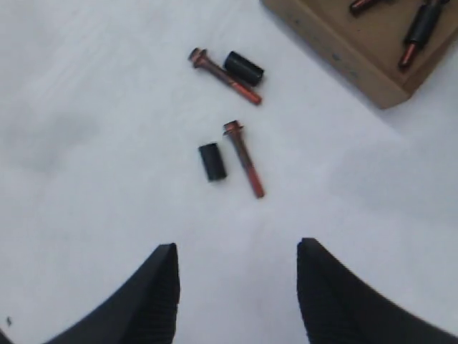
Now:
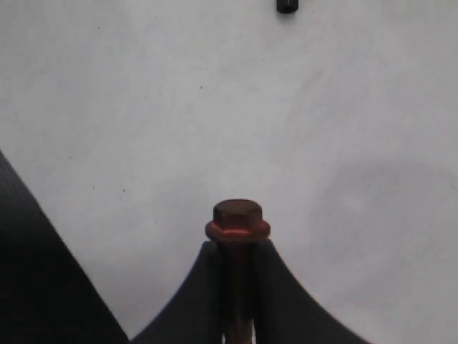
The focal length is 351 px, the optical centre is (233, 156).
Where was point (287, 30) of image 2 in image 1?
[228, 198]
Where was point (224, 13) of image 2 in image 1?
[169, 200]
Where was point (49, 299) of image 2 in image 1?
out of view
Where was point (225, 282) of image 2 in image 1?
on the gripper
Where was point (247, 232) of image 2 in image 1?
moved
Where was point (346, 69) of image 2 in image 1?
[290, 218]
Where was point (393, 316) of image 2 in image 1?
out of view
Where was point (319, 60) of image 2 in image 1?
[263, 217]
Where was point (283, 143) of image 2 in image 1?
[250, 300]
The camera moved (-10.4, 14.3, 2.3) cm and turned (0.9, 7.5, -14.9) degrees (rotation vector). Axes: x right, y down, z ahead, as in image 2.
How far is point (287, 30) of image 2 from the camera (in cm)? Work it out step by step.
Match in image 1: (228, 198)
Lens distortion: small
Corrected for the turn = (228, 198) rotated by (-0.9, -7.5, 14.9) degrees = (171, 195)
Disparity in y = 195 - 30 = 165 px
Pixels from centre = 195 - 156 = 39 px
Depth = (focal length × move down - pixels from centre × move ahead) / disparity = (351 × 14.3 - 39 × 2.3) / 165 = (5019.3 - 89.7) / 165 = 4929.6 / 165 = 29.9 cm
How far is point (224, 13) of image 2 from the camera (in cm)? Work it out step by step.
Match in image 1: (169, 200)
Lens distortion: small
Corrected for the turn = (169, 200) rotated by (-0.9, -7.5, 14.9) degrees = (110, 182)
Disparity in y = 182 - 13 = 169 px
Pixels from centre = 182 - 156 = 26 px
Depth = (focal length × move down - pixels from centre × move ahead) / disparity = (351 × 14.3 - 26 × 2.3) / 169 = (5019.3 - 59.8) / 169 = 4959.5 / 169 = 29.3 cm
